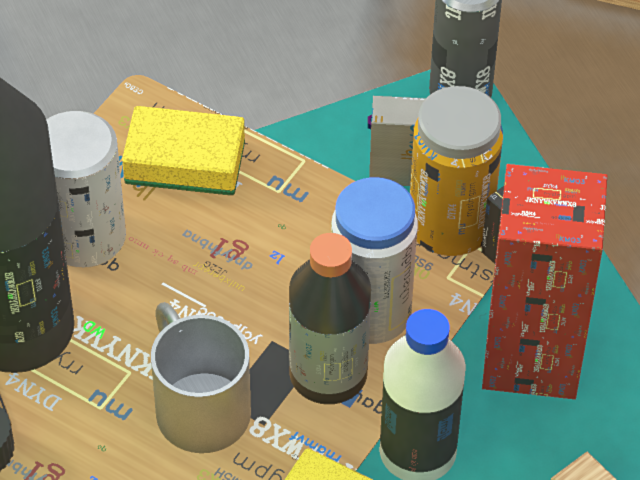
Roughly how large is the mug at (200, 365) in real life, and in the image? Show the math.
True size ≈ 10.4 cm
Opposite edges: (199, 315), (203, 452)
Size in the image = √((203 - 199)² + (452 - 315)²) = 137 px
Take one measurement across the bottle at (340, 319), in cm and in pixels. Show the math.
True size ≈ 5.9 cm
Opposite edges: (289, 319), (369, 319)
Size in the image = 369 - 289 = 80 px
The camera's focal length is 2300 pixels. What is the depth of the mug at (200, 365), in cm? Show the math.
Distance from the camera = focal length · true size / size in the image = 2300 · 10.4 / 137 = 174.6 cm
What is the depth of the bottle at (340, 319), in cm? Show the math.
Distance from the camera = focal length · true size / size in the image = 2300 · 5.9 / 80 = 169.6 cm
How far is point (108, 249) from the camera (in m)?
1.810
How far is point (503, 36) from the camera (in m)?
3.174
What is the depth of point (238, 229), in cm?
184.6
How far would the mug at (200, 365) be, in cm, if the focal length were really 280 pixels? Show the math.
Distance from the camera = focal length · true size / size in the image = 280 · 10.4 / 137 = 21.3 cm
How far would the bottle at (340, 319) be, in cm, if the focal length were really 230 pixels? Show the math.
Distance from the camera = focal length · true size / size in the image = 230 · 5.9 / 80 = 17.0 cm
